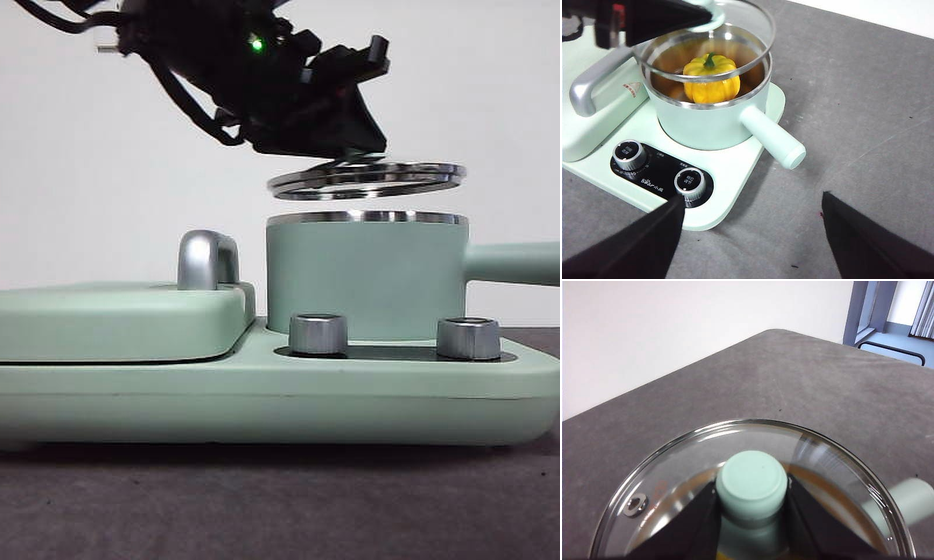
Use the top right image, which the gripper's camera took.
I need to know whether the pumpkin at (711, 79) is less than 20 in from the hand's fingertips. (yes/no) Yes
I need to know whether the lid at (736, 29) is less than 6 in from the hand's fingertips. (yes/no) No
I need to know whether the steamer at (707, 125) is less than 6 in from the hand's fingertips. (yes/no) No
